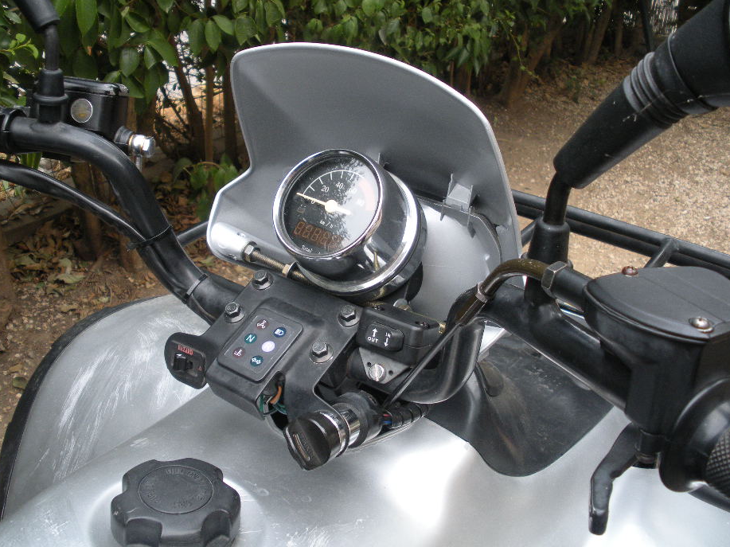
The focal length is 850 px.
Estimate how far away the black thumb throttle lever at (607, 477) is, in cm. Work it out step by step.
Edge pixels: (636, 427), (588, 530)
True size ≈ 4.8 cm
Size in pixels = √((636 - 588)² + (530 - 427)²) = 114 px
Distance from the camera = focal length × true size / size in pixels = 850 × 4.8 / 114 = 35.8 cm
